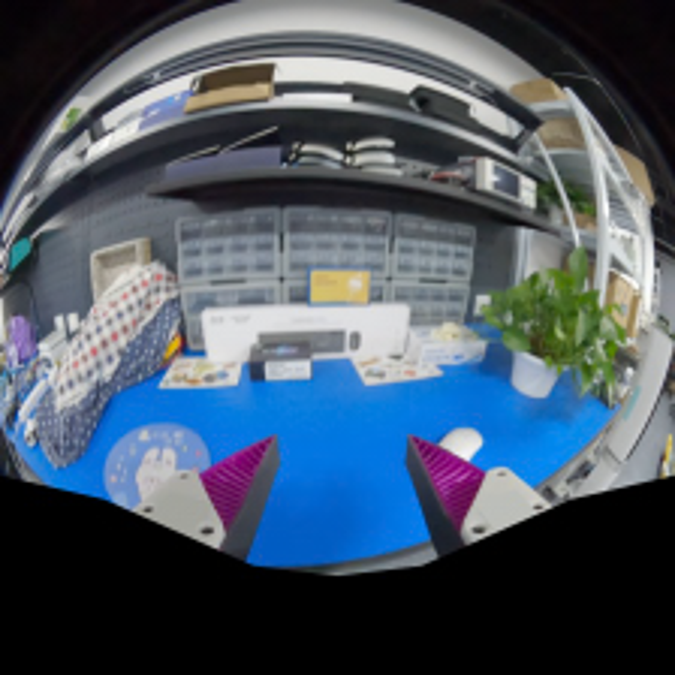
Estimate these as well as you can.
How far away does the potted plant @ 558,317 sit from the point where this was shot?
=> ~39.0cm
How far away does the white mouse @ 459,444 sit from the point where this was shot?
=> ~35.2cm
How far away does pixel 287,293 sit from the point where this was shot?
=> ~66.5cm
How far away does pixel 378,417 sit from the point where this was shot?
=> ~47.4cm
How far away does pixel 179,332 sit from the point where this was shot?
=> ~63.5cm
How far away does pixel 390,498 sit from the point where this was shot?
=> ~30.5cm
